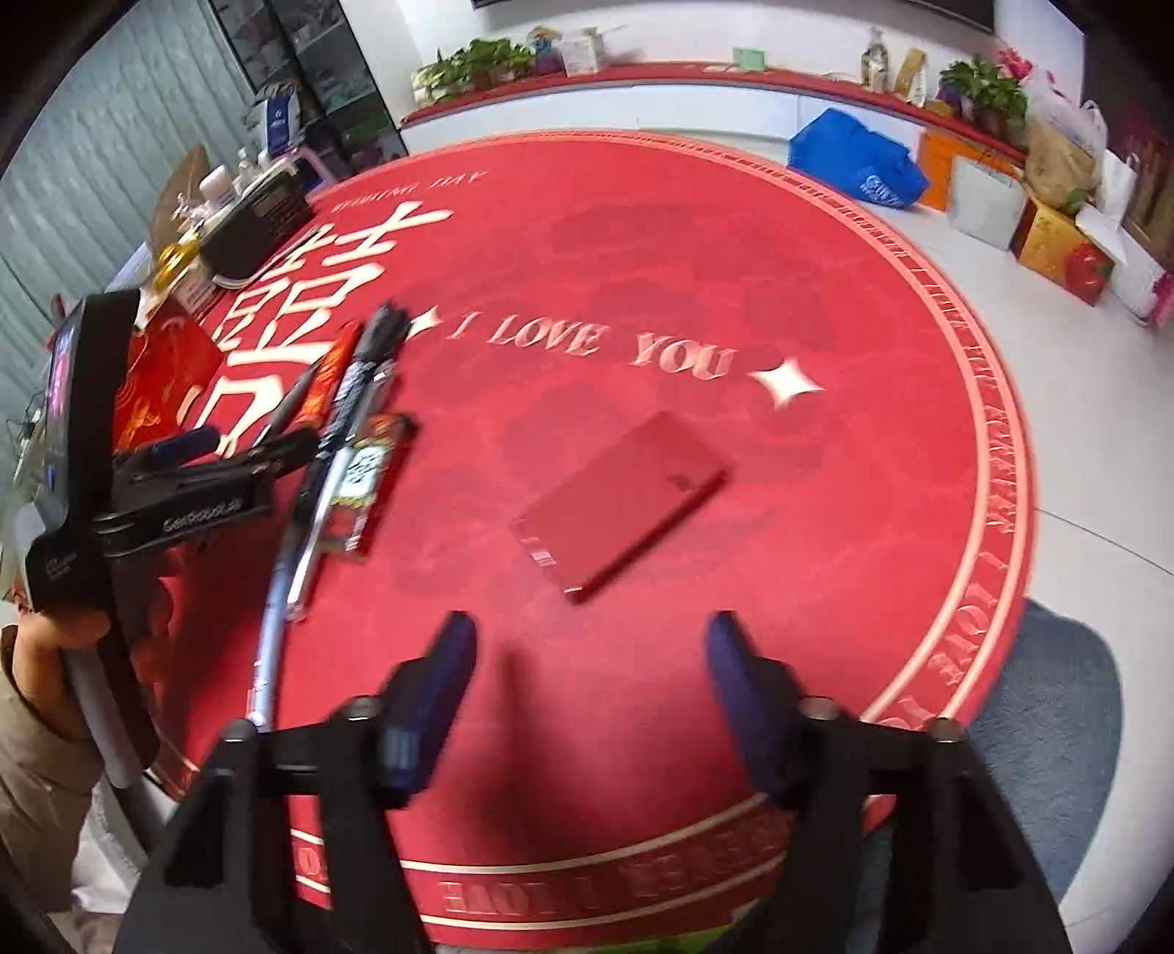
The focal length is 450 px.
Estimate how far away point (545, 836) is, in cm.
11.3
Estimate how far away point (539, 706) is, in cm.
13.3
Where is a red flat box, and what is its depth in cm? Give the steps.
Position in the image: (624, 499)
Edge pixels: (541, 569), (701, 437)
Apparent size = √((701 - 541)² + (569 - 437)²) = 207 px
Physical size ≈ 7.5 cm
Distance = focal length × physical size / apparent size = 450 × 7.5 / 207 = 16.3 cm
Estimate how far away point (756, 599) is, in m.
0.135
